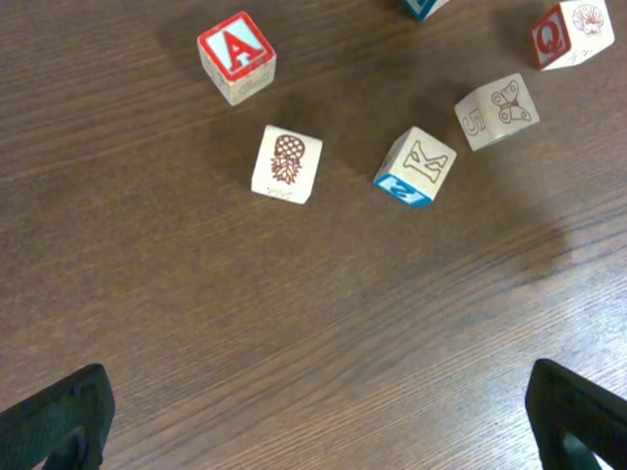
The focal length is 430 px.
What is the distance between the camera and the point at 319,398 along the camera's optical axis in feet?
0.782

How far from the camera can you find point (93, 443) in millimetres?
89

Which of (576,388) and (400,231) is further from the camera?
(400,231)

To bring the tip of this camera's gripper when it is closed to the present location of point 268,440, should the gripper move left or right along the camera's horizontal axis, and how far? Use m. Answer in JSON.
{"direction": "left", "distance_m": 0.026}

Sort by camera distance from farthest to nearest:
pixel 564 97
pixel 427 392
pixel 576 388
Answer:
pixel 564 97, pixel 427 392, pixel 576 388

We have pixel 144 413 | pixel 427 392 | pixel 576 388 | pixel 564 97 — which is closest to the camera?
pixel 576 388

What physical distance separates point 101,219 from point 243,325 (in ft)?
0.317

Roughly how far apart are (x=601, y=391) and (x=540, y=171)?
23.0 centimetres

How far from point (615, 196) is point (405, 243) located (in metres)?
0.153

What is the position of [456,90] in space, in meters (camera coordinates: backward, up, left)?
(-0.270, 0.093, -0.092)

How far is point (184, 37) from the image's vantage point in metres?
0.249

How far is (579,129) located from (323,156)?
0.580 feet

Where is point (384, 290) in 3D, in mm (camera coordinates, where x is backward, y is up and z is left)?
(-250, -33, -42)

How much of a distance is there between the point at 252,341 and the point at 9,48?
21.0cm

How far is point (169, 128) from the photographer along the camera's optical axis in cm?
24.2

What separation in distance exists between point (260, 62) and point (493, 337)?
0.208 meters

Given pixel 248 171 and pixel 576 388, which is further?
pixel 248 171

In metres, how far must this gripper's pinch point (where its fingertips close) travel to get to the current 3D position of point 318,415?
0.157

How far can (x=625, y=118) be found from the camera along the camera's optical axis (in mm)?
286

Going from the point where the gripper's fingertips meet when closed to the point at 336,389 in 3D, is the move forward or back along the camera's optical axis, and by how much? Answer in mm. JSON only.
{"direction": "forward", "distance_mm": 145}

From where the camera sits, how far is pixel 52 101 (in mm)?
235

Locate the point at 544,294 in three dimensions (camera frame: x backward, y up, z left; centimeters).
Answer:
(-26.4, -3.8, -14.6)

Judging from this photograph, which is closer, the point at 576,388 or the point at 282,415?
the point at 576,388

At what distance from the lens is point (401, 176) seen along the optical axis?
22.6 centimetres

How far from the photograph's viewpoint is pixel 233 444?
230 millimetres

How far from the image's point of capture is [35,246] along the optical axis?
0.744 ft

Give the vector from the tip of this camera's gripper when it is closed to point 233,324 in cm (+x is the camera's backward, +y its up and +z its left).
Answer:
(-14.1, -1.6, 4.6)
